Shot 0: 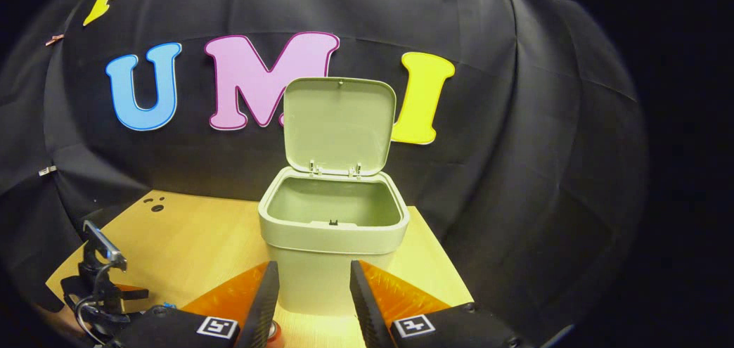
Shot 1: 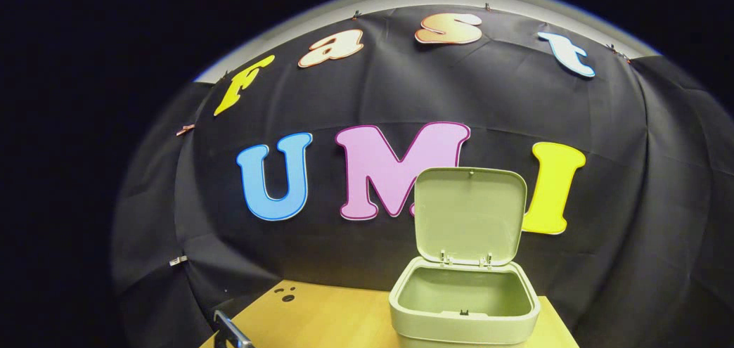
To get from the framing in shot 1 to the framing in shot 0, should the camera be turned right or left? right
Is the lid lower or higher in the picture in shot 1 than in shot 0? lower
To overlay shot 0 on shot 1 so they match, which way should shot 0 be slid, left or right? right
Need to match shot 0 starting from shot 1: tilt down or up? down
